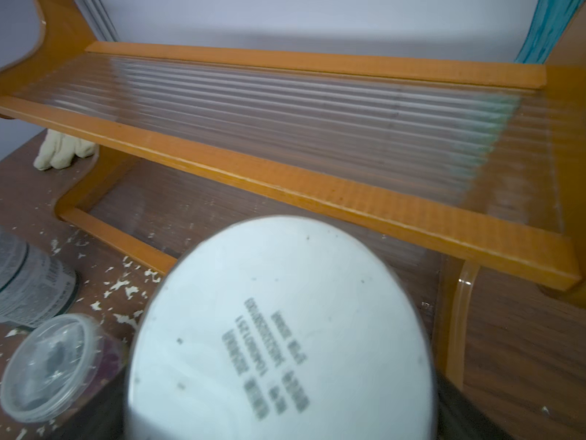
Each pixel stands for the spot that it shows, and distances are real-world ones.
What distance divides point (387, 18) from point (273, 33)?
20.8 centimetres

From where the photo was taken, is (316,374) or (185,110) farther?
(185,110)

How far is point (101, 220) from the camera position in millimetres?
332

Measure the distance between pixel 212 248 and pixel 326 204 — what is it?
0.199 feet

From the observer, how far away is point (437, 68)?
0.175 m

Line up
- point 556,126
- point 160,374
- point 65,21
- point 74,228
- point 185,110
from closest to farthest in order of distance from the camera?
point 160,374 → point 556,126 → point 185,110 → point 65,21 → point 74,228

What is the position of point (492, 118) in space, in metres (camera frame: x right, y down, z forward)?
(0.113, -0.054, 0.148)

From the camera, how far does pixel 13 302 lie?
0.724ft

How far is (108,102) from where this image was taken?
211 mm

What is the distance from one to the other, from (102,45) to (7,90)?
0.362 feet

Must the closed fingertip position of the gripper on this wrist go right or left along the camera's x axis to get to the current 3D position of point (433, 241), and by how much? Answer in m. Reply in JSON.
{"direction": "right", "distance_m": 0.065}

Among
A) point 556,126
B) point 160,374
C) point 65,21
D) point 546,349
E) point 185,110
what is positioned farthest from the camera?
point 65,21

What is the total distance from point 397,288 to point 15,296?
0.337m

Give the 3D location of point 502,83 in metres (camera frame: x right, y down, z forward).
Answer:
(0.129, -0.079, 0.161)

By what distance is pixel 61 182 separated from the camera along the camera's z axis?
39.5 cm

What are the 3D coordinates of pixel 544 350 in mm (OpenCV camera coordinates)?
(203, 99, 219)

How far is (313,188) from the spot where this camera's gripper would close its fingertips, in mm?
72

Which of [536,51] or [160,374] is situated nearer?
[160,374]

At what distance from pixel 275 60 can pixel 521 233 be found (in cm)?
19.4

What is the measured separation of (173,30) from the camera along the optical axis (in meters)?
0.562

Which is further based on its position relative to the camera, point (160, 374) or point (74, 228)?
point (74, 228)

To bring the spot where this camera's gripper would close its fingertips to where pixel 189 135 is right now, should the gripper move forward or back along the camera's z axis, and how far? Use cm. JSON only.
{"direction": "forward", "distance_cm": 7.5}

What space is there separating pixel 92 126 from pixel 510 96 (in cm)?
28.7

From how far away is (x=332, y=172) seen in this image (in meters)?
0.137

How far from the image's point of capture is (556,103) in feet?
0.465

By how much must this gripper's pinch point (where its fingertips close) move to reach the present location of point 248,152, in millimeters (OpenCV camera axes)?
(-22, -88, 57)

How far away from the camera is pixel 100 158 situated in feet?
1.144
